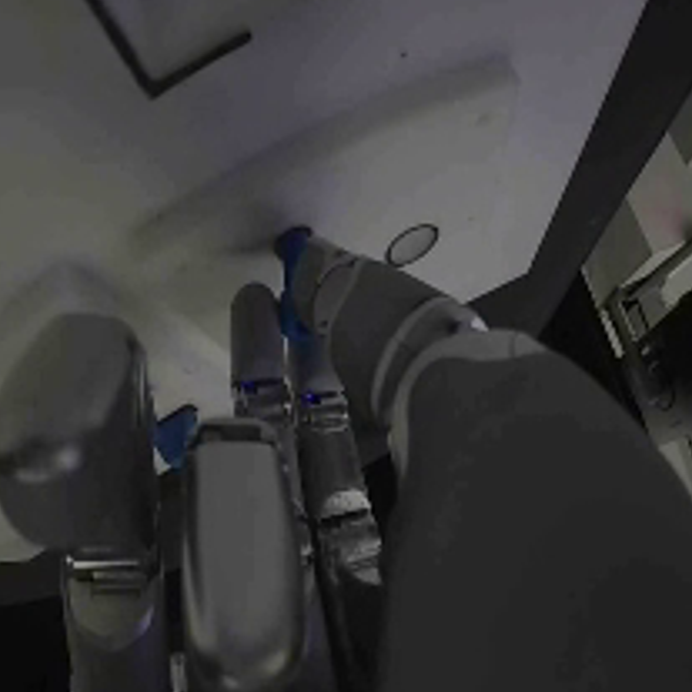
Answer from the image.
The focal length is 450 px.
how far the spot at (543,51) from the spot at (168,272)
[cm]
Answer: 11.8 centimetres.
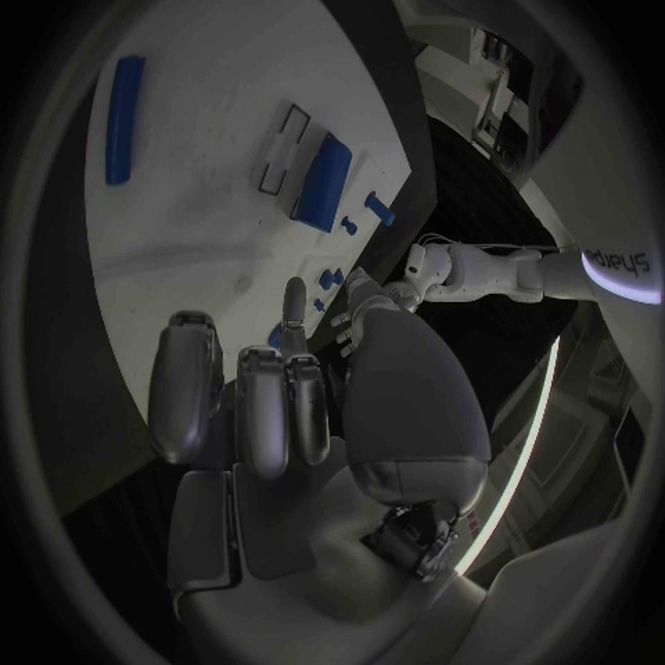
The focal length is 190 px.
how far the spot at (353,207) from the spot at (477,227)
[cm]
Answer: 119.0 centimetres.
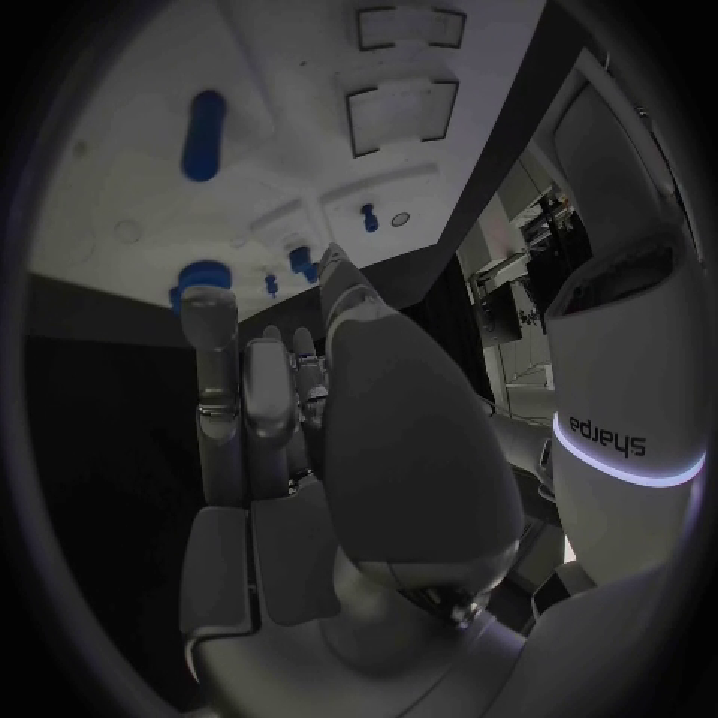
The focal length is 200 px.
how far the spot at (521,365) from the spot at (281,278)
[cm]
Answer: 394.0 centimetres.
